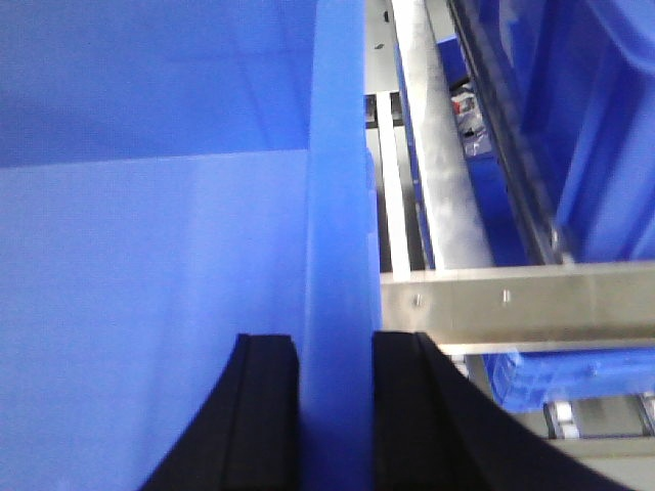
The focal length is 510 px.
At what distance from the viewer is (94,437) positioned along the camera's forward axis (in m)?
0.25

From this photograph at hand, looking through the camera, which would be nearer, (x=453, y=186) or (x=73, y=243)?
(x=73, y=243)

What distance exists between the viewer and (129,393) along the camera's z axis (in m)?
0.27

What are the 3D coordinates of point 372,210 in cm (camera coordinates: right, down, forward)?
(1.2, -0.5, 12.7)

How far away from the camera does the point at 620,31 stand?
21.7cm

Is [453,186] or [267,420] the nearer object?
[267,420]

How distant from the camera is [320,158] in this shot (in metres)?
0.11

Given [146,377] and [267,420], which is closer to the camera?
[267,420]

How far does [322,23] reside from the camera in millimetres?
139

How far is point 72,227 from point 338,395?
27.4 cm

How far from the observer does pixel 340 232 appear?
0.349 feet

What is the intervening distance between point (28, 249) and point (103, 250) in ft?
0.18

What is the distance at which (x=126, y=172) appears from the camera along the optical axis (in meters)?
0.31

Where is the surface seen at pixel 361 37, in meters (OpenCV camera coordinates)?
(0.010, -0.056, 0.146)

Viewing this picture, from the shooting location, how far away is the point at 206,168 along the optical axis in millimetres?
317

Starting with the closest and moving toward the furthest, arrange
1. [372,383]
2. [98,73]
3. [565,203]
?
[372,383], [98,73], [565,203]

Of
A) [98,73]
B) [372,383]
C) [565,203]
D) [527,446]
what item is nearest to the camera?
[527,446]

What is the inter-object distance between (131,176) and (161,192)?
21 millimetres

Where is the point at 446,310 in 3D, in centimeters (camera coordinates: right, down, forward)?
(8.1, 5.5, 34.0)

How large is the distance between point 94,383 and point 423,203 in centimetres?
24.7

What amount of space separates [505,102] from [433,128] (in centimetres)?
6.7

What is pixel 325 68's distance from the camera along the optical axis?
124 mm
